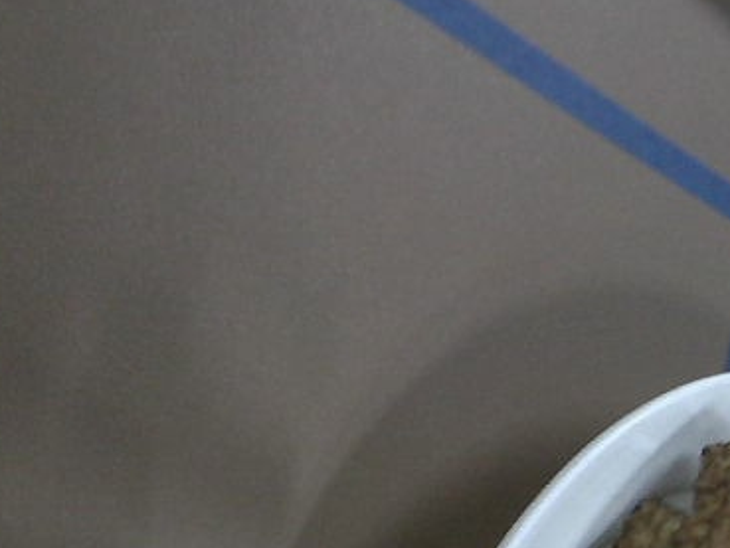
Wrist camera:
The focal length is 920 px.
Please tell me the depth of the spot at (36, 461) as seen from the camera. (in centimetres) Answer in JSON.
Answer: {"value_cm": 16.9}
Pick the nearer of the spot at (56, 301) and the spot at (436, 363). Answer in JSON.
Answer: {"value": "spot at (56, 301)"}
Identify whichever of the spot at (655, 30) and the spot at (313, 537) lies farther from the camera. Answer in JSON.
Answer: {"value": "spot at (655, 30)"}
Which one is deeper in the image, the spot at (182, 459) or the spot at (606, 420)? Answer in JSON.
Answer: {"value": "spot at (606, 420)"}
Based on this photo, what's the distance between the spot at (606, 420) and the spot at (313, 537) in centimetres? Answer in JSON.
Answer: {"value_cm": 9.3}
